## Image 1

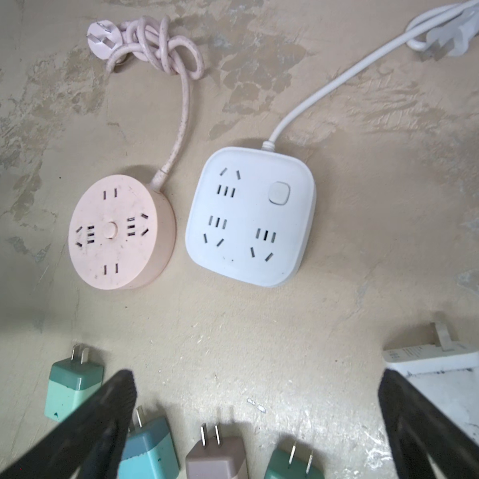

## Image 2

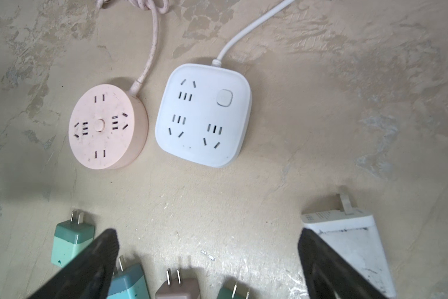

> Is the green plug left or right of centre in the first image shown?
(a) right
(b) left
b
